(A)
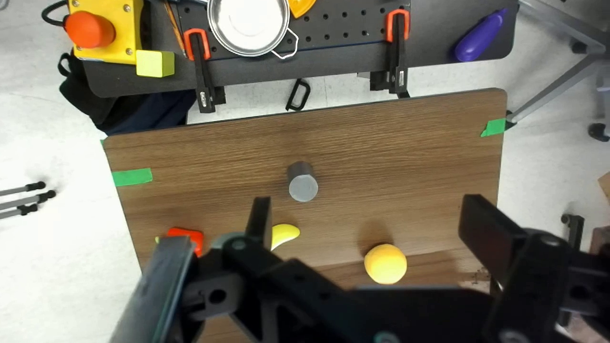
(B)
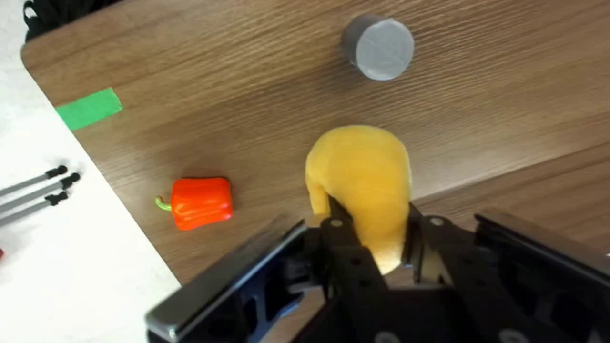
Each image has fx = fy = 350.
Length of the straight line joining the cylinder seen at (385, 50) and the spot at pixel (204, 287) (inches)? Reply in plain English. I'd say 8.3 inches.
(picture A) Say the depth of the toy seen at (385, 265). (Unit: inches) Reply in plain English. The depth is 23.3 inches.
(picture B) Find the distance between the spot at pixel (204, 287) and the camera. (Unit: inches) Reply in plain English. Approximately 3.7 inches.
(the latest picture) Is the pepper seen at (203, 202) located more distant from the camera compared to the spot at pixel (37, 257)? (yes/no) No
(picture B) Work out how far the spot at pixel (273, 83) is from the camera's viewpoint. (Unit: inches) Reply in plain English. It's about 12.8 inches away.
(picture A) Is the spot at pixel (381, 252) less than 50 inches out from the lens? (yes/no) Yes
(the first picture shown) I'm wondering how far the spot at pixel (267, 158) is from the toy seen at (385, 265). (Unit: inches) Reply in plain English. It's about 10.6 inches.
